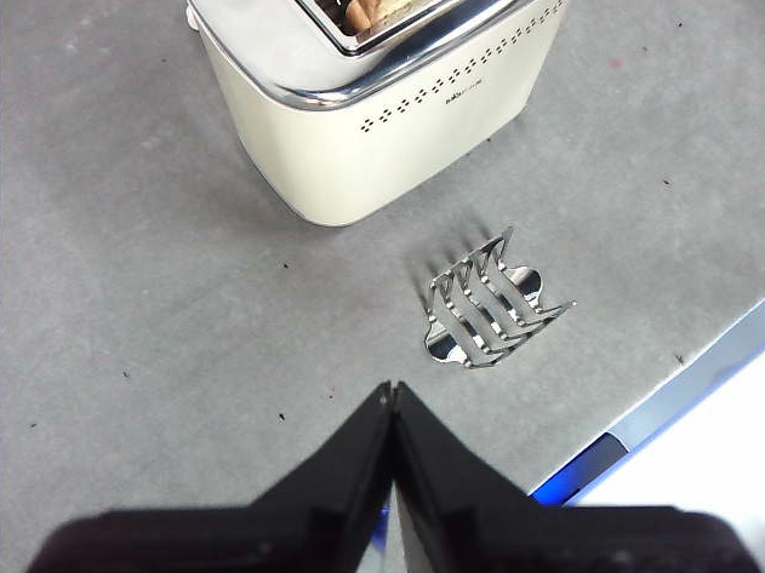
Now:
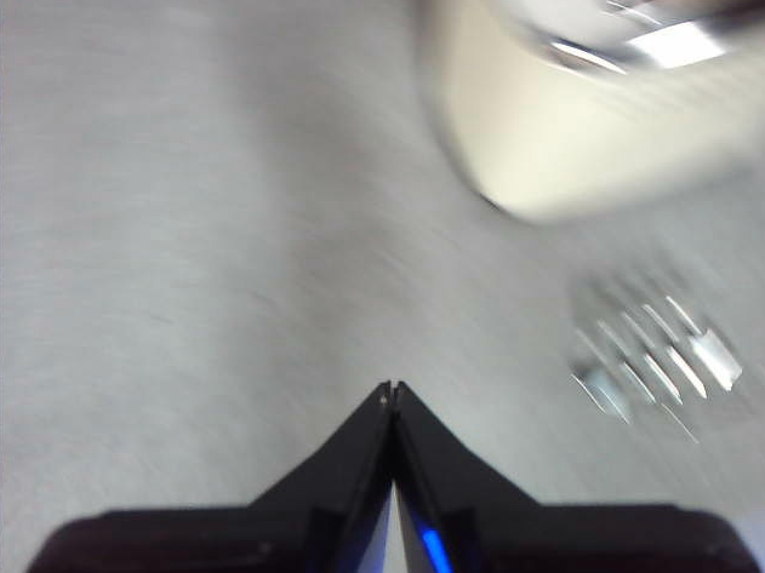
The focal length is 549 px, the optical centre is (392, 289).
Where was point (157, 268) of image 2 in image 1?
[14, 377]
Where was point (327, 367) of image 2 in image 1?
[205, 416]
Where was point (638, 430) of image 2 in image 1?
[490, 380]
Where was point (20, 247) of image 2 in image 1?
out of view
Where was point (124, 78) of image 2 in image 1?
out of view
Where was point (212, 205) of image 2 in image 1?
[52, 300]
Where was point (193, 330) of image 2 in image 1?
[66, 424]
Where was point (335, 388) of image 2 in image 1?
[217, 433]
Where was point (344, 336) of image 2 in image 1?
[213, 383]
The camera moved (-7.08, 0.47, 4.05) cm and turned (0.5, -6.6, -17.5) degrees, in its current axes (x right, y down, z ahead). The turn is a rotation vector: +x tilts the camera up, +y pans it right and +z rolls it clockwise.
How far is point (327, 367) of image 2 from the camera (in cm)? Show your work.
Match in image 1: (205, 416)
Lens distortion: small
With the camera's turn undone = (205, 416) rotated by (-0.5, 6.6, 17.5) degrees = (243, 366)
Shift in x = 243 - 327 = -84 px
Pixels from centre = 243 - 392 = -149 px
Depth = (focal length × move right - pixels from centre × move ahead) / shift = (549 × (-7.08) - (-149) × 4.05) / (-84) = (-3886.92 - (-603.45)) / (-84) = -3283.47 / (-84) = 39.1 cm
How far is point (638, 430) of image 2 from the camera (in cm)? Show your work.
Match in image 1: (490, 380)
Lens distortion: small
With the camera's turn undone = (490, 380) rotated by (-0.5, 6.6, 17.5) degrees = (522, 423)
Shift in x = 522 - 638 = -116 px
Pixels from centre = 522 - 392 = 130 px
Depth = (focal length × move right - pixels from centre × move ahead) / shift = (549 × (-7.08) - 130 × 4.05) / (-116) = (-3886.92 - 526.5) / (-116) = -4413.42 / (-116) = 38.0 cm
